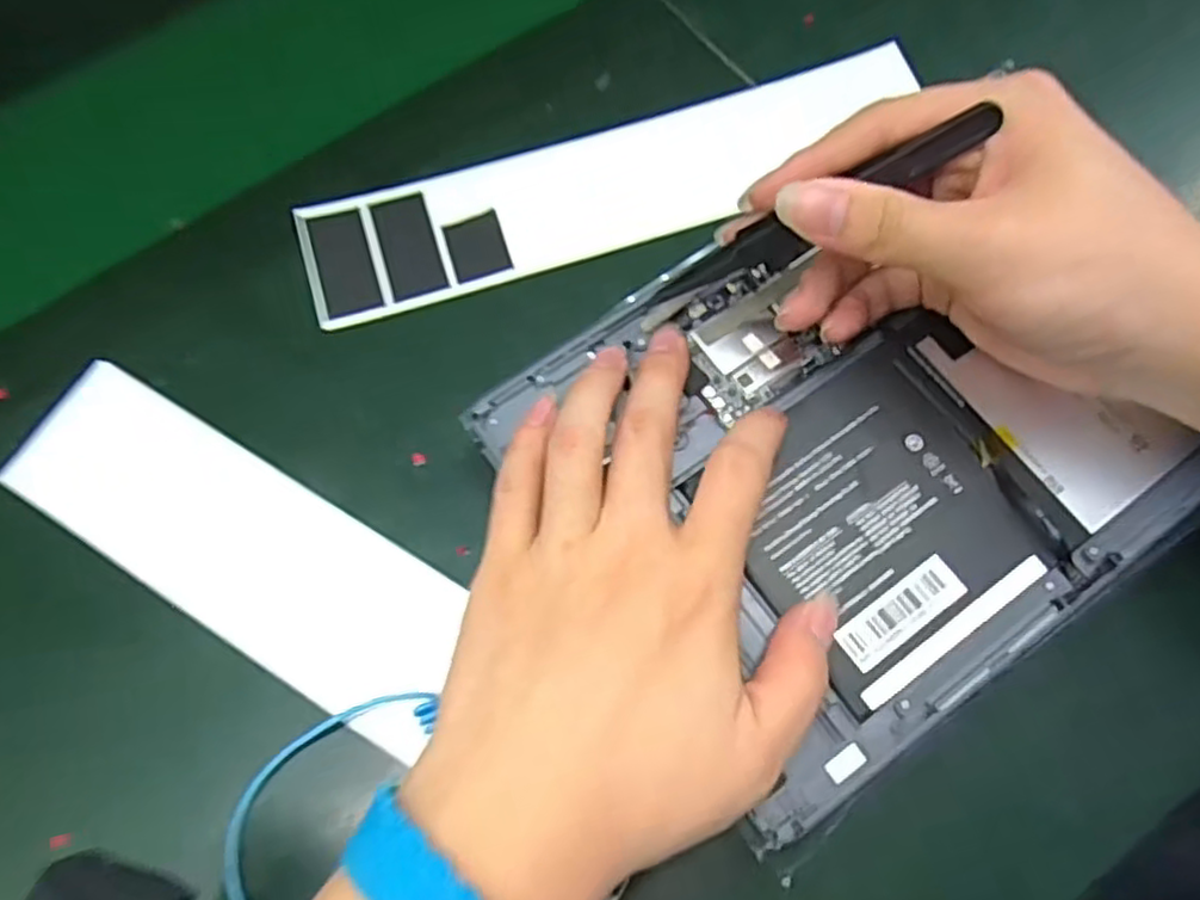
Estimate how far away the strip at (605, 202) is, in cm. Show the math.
Edges: (304, 262), (918, 88)
Actual size ≈ 26.1 cm
Apparent size = sqrt((918 - 304)^2 + (262 - 88)^2) = 638 px
Focal length ≈ 810 px
Depth = focal length * actual size / apparent size = 810 * 26.1 / 638 = 33.1 cm
